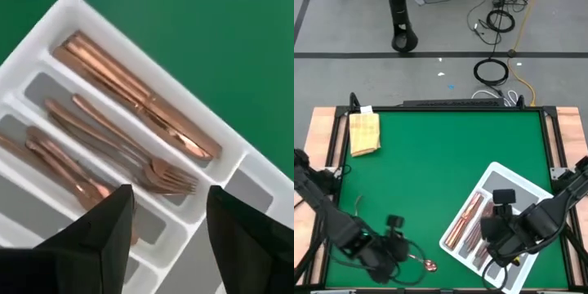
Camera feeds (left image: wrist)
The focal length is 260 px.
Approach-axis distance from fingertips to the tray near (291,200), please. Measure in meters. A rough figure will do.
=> 0.21
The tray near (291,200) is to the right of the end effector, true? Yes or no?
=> Yes.
